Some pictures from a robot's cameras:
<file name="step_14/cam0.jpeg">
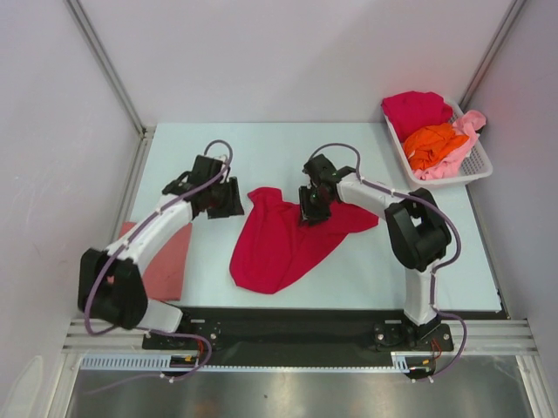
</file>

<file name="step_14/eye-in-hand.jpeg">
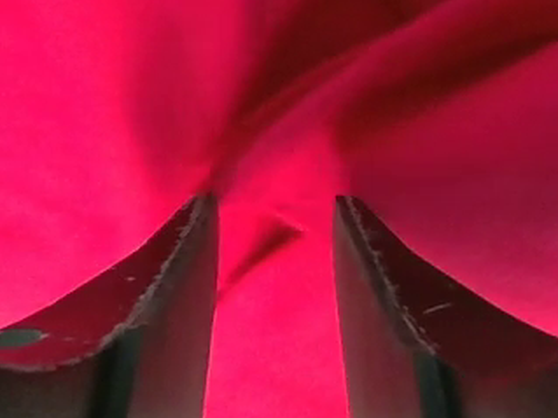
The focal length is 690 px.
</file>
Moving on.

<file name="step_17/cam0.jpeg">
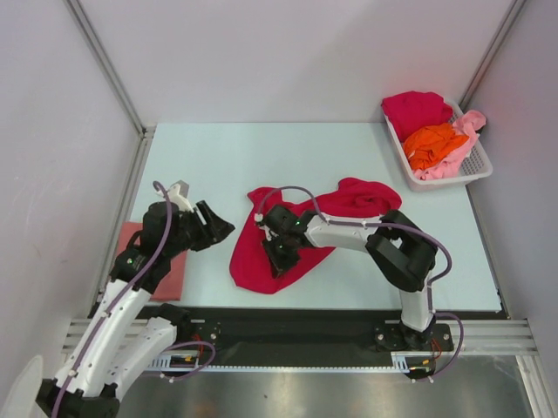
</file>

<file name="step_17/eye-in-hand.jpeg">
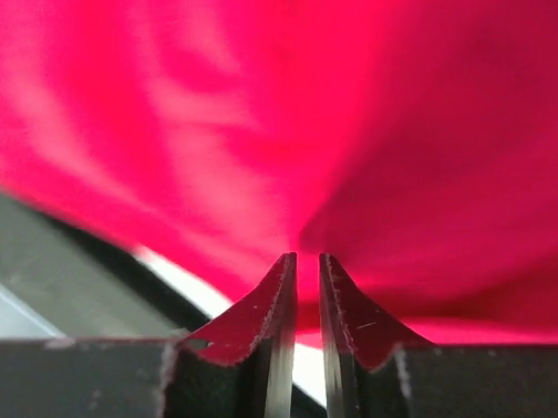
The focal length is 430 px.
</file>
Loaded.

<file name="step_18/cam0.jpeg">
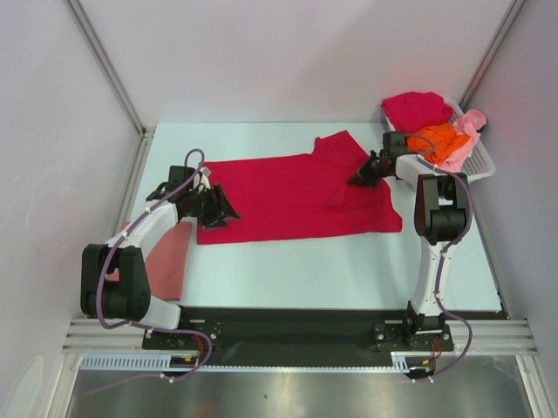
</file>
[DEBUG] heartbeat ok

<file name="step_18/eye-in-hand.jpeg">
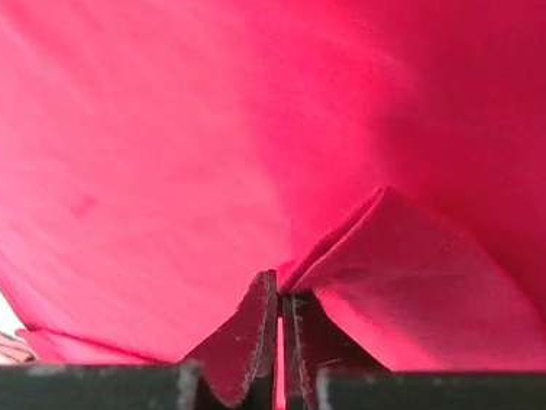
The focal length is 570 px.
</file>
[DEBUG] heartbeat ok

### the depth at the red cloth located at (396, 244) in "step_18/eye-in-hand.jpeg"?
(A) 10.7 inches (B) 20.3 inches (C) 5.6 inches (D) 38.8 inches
(C) 5.6 inches

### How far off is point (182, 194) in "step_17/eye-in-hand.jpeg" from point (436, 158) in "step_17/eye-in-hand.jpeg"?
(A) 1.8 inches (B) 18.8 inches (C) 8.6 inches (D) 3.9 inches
(D) 3.9 inches

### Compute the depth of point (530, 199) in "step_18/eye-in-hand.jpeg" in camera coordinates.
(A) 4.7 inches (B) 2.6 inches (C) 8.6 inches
(A) 4.7 inches

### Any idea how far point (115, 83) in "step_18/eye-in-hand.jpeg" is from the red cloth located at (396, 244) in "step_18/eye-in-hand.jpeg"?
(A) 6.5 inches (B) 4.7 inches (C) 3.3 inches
(B) 4.7 inches

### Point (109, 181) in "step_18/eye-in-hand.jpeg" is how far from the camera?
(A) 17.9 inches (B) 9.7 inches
(B) 9.7 inches

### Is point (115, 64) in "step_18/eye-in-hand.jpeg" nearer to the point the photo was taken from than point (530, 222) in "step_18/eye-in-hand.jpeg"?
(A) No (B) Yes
(A) No

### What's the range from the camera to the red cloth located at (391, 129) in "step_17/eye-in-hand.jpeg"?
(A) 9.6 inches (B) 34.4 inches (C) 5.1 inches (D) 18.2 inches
(C) 5.1 inches

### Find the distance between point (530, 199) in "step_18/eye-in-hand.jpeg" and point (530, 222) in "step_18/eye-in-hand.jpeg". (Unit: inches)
0.2 inches

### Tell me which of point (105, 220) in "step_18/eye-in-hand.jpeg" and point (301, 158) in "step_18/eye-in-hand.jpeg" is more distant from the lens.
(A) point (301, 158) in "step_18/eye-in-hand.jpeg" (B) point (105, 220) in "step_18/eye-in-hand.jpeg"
(B) point (105, 220) in "step_18/eye-in-hand.jpeg"

